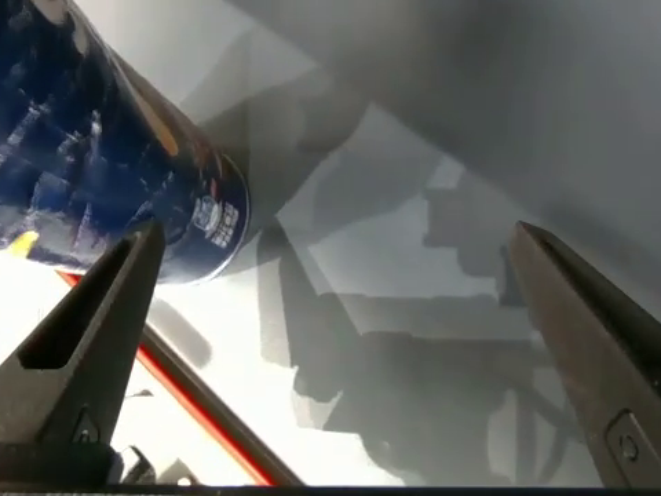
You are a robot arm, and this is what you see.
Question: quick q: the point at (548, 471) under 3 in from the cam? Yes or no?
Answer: No

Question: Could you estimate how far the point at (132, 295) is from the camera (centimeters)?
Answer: Roughly 9.9 cm from the viewpoint.

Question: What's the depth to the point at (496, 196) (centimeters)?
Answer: Estimated at 20.6 cm.

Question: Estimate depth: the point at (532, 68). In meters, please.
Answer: I'd say 0.217 m.

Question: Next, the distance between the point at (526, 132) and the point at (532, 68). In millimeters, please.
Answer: Close to 33 mm.

